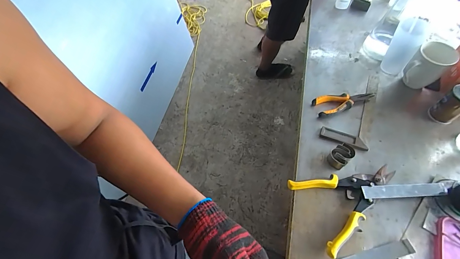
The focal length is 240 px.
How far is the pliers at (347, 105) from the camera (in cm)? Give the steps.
Edge pixels: (311, 105), (375, 94)
True size parallel to the image plane ≈ 17.0 cm
Size in the image = √((375 − 311)² + (105 − 94)²) = 65 px
Distance from the camera = focal length × true size ÷ size in the image = 240 × 17.0 ÷ 65 = 62.8 cm
